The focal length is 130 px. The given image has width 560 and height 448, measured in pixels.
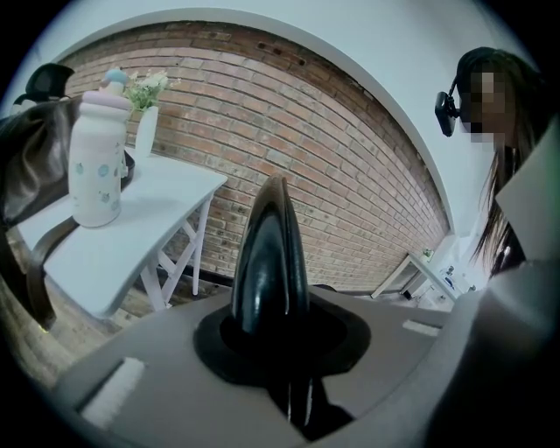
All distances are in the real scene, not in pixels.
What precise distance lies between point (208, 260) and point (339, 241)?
873 millimetres

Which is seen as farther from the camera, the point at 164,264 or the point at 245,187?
the point at 245,187

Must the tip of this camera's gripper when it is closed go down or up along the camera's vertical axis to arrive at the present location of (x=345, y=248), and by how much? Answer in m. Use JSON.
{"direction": "down", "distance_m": 0.147}

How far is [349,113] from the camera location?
48.8 cm

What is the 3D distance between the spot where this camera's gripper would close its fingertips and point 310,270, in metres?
0.923

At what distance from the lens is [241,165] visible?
1.794 feet

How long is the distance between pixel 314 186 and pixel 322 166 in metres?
0.107

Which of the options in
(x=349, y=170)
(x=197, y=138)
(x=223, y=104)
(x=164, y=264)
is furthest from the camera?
(x=349, y=170)

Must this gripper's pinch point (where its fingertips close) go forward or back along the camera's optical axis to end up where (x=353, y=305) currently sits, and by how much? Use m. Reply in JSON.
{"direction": "back", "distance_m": 0.042}

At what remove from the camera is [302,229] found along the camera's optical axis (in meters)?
0.756

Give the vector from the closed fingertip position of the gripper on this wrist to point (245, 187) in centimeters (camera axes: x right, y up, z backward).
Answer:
(-16.9, 21.2, -48.6)

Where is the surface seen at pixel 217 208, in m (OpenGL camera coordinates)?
(-0.310, 0.064, -0.621)

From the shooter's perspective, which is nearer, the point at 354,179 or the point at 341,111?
the point at 341,111

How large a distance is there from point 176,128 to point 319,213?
0.827 metres

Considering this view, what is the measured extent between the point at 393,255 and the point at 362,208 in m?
0.837

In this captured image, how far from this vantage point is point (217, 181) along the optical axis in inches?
17.82

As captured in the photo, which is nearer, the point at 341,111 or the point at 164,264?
the point at 164,264

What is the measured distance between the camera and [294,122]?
0.491 meters

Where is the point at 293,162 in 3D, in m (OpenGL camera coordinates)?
(0.063, 0.272, -0.574)

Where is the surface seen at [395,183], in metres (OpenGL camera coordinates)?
(0.782, 0.259, -0.705)

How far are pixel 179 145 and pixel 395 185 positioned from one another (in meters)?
1.258

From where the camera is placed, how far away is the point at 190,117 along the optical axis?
0.409 meters

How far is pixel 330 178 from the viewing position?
0.638m

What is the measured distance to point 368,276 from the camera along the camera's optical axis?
117.8 centimetres

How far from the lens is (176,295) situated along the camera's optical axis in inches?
24.90

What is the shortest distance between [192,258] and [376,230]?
51.64 inches

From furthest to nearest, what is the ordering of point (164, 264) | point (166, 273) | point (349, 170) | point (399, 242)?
1. point (399, 242)
2. point (166, 273)
3. point (349, 170)
4. point (164, 264)
